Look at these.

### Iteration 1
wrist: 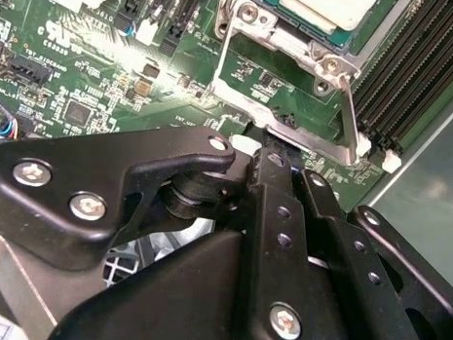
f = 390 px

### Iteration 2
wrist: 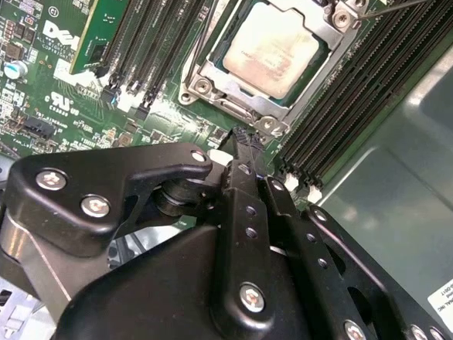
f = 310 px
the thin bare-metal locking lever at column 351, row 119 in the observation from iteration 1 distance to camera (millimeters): 181
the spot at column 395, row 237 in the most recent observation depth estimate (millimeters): 161
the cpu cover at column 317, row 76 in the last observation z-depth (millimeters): 181
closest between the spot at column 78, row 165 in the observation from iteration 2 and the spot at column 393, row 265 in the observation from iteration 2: spot at column 78, row 165 in the observation from iteration 2
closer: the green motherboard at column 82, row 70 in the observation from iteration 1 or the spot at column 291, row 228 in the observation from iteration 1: spot at column 291, row 228 in the observation from iteration 1
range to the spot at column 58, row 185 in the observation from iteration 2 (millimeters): 69
